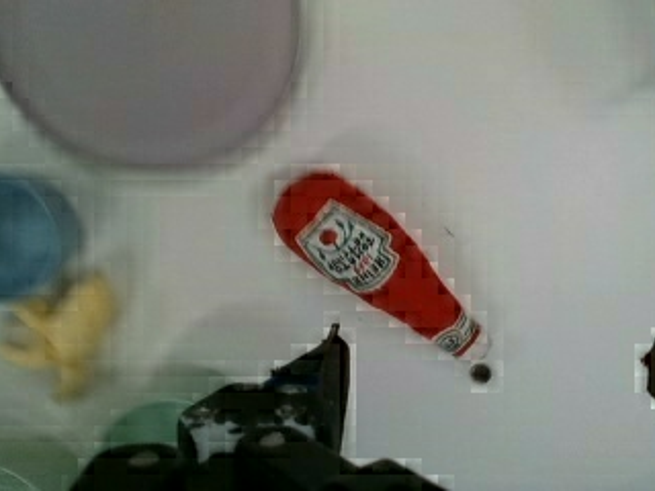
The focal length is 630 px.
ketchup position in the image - (375, 262)
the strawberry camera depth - not in this picture
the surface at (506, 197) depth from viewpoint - 18 inches
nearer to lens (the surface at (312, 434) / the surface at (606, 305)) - the surface at (312, 434)
